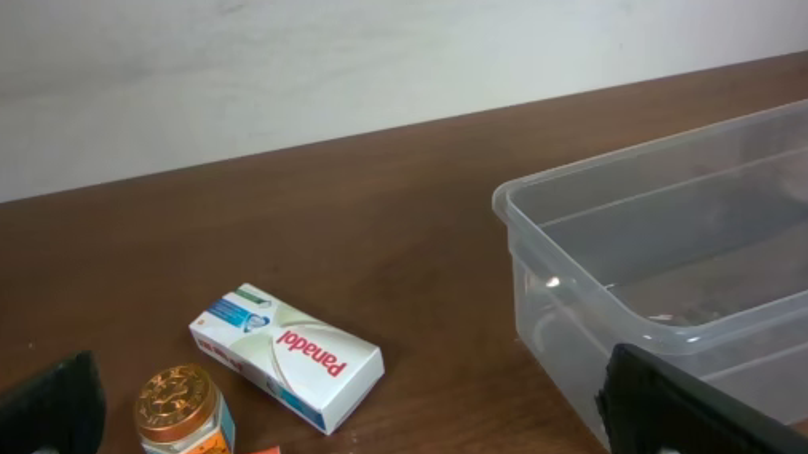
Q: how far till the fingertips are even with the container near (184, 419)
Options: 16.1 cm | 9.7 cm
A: 9.7 cm
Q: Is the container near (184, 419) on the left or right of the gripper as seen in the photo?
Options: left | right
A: left
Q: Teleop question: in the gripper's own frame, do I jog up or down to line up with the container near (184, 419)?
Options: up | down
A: down
